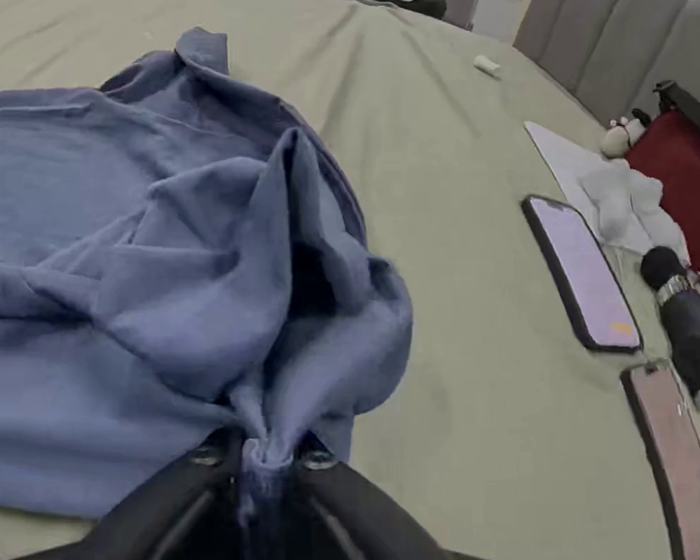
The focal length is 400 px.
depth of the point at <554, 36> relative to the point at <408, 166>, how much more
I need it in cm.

44.9

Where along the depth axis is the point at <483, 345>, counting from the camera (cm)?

22.8

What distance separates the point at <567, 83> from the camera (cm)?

75.3

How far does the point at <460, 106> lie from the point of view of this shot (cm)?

46.2

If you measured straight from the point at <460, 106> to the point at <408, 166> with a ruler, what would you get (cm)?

20.4

